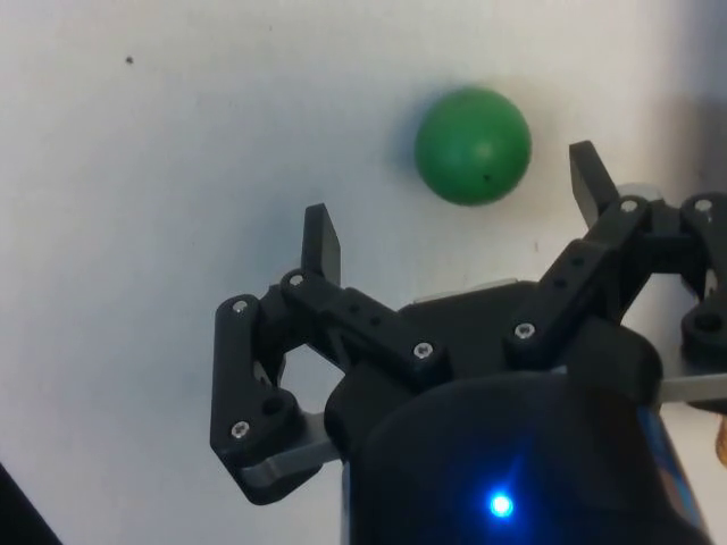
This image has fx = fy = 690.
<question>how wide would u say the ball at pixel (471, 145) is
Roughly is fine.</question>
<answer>4 centimetres.</answer>
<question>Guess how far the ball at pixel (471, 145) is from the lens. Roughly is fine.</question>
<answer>24 centimetres.</answer>
